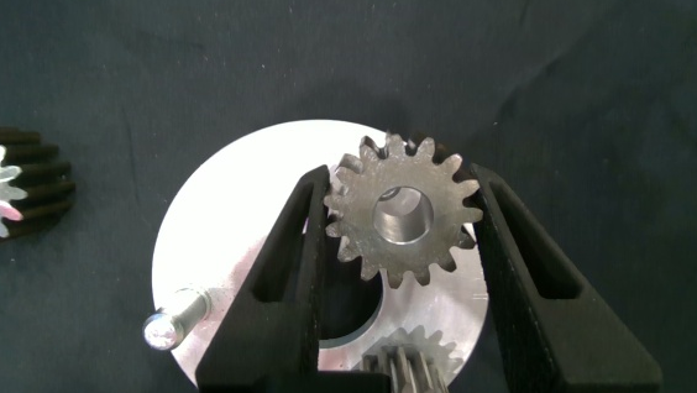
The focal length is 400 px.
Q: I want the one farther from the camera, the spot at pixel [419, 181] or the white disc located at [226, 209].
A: the white disc located at [226, 209]
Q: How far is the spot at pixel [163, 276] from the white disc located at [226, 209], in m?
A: approximately 0.039 metres
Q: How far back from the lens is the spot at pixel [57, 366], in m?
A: approximately 0.181 metres
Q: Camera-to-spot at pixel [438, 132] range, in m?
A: approximately 0.161 metres
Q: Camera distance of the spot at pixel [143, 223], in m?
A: approximately 0.171 metres
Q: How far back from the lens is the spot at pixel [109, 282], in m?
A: approximately 0.175 metres
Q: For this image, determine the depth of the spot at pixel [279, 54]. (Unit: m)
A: approximately 0.159 metres
